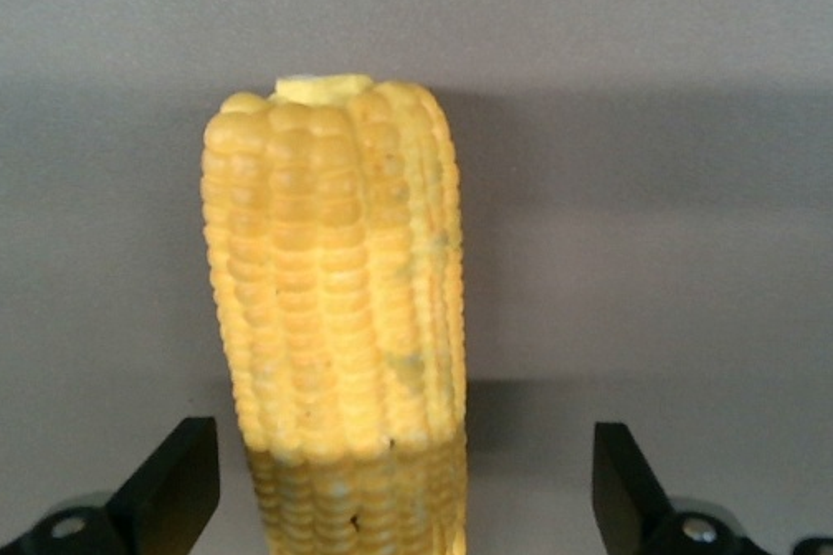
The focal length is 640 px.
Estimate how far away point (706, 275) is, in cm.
15.5
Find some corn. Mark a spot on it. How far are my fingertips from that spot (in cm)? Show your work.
Where the fingertips would meet: pixel (411, 436), depth: about 16.4 cm
Corn: pixel (329, 175), depth: about 10.7 cm
Forward = object depth - fingertip depth = 10.7 - 16.4 = -5.7 cm
Right of the fingertips: about -1.0 cm
Down from the fingertips: about -6.4 cm
Total distance = sqrt(forward^2 + right^2 + down^2) = sqrt((-5.7)^2 + (-1.0)^2 + (-6.4)^2) = 8.6 cm
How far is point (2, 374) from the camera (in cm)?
16.3
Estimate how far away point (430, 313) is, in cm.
12.1
